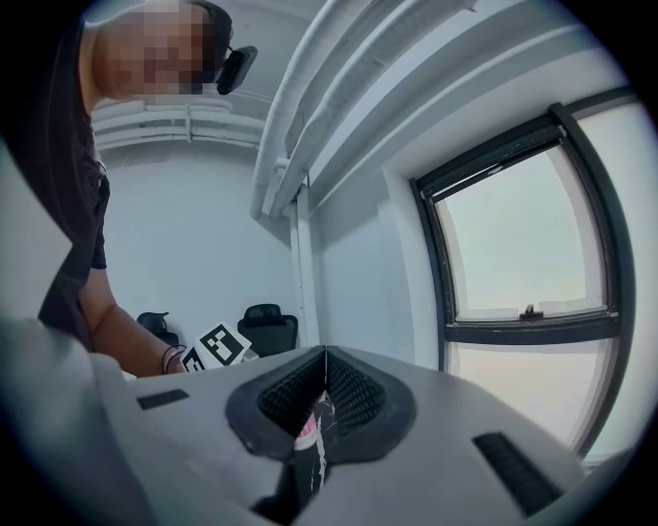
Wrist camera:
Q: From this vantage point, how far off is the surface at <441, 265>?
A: 69.5 centimeters.
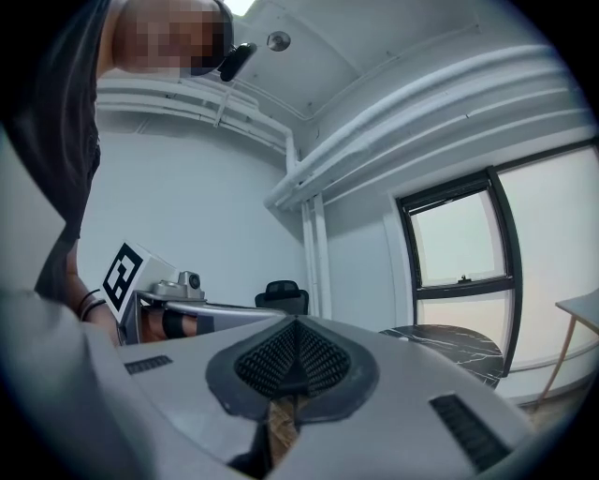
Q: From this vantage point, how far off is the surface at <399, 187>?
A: 95.6 centimeters.
